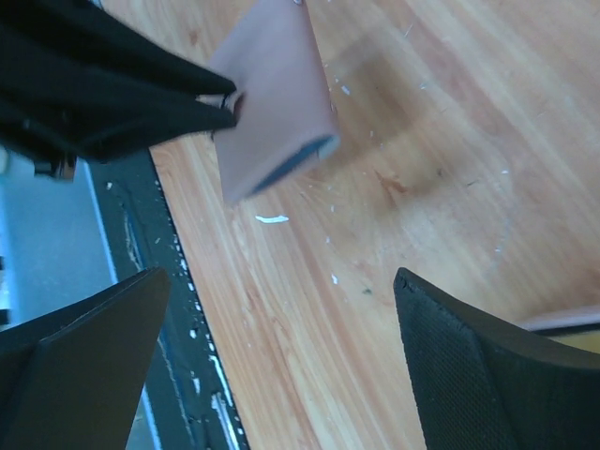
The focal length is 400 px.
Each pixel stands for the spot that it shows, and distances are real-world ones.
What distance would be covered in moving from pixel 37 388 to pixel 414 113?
0.221 meters

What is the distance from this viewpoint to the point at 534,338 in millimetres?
83

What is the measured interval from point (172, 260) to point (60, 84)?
0.807ft

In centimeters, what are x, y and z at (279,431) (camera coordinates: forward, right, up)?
(29.1, -1.5, -15.0)

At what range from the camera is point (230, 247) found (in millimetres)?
336

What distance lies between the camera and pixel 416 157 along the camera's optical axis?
235 mm

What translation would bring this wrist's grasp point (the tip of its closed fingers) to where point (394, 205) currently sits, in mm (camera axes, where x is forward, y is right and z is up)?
(93, 65, 30)

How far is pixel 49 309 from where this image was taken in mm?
583

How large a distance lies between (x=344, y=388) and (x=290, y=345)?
0.050 m

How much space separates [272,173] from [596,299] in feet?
0.508

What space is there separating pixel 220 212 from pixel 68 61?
19.2 centimetres

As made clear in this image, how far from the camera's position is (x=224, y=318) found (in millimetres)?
336

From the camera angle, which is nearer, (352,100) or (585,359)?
(585,359)

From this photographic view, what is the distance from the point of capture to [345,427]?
0.257m

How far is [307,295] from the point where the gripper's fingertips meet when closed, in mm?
137

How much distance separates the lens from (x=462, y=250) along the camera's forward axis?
21.5cm

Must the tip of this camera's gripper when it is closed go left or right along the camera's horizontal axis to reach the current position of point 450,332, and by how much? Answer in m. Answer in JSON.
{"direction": "right", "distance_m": 0.044}

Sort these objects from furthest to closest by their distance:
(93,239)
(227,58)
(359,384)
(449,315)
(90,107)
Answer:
(93,239)
(359,384)
(227,58)
(90,107)
(449,315)

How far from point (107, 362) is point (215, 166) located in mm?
266

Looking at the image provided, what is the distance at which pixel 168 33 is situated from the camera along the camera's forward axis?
41.2 centimetres

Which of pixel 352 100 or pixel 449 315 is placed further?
pixel 352 100

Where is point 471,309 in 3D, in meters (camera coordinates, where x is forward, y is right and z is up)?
(0.100, 0.042, -0.021)

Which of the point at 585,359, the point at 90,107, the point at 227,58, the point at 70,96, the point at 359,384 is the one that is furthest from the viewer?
the point at 359,384

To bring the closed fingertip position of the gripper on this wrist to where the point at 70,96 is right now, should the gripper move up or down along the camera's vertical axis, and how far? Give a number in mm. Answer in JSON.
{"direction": "up", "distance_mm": 72}

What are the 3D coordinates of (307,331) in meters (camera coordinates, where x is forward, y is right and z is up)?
(0.280, 0.005, -0.074)

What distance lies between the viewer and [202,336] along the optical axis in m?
0.354

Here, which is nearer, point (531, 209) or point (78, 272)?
point (531, 209)
